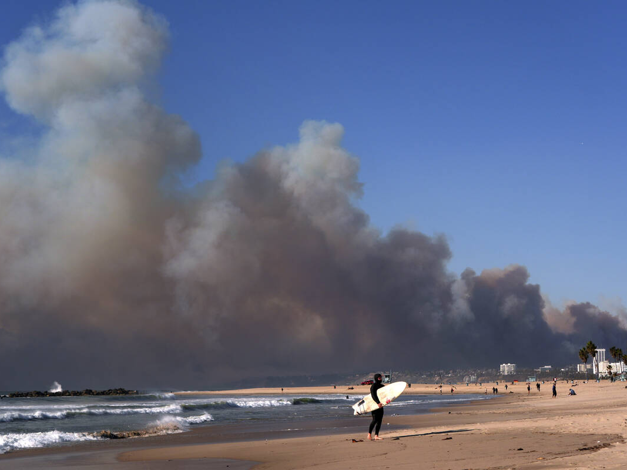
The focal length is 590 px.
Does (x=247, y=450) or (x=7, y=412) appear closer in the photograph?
(x=247, y=450)

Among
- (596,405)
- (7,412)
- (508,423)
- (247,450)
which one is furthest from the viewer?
(7,412)

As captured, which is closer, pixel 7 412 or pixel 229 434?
pixel 229 434

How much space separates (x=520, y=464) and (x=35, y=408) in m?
75.6

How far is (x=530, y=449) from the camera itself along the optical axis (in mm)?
16515

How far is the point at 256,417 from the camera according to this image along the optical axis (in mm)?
48906

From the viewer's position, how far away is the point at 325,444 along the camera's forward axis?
23.2 meters

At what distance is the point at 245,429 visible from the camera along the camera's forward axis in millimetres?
35481

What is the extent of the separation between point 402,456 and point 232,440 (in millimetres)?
13622

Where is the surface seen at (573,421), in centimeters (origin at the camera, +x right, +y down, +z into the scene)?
(1115, 803, 2561)

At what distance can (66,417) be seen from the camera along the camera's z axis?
5447 centimetres

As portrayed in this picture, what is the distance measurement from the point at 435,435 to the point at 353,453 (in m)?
5.81

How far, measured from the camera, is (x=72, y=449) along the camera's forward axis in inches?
1007

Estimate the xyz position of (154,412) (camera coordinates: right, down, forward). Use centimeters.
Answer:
(-1611, 1794, 5939)

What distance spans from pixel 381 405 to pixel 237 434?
1275 centimetres

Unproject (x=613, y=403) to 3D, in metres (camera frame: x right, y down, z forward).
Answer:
(22.66, 12.81, 45.16)

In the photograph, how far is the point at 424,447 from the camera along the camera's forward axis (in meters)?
19.0

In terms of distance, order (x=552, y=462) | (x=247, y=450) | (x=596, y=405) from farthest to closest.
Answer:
(x=596, y=405) → (x=247, y=450) → (x=552, y=462)

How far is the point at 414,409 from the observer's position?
56045 millimetres

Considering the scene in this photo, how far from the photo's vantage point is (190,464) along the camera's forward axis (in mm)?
19541

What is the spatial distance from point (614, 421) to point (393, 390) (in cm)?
905

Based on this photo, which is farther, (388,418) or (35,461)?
(388,418)

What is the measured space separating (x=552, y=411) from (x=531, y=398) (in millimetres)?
38147
